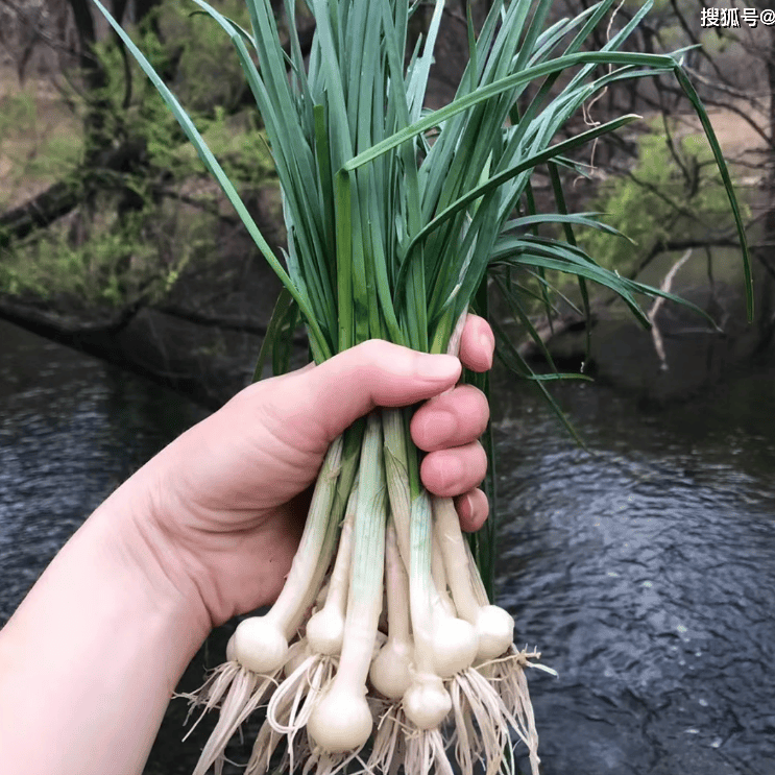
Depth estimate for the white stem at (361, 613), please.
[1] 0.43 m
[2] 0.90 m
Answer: 1
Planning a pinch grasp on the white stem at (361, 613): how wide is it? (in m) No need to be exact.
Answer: 0.01 m
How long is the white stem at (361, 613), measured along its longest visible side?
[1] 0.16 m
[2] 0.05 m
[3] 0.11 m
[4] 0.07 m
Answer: 3
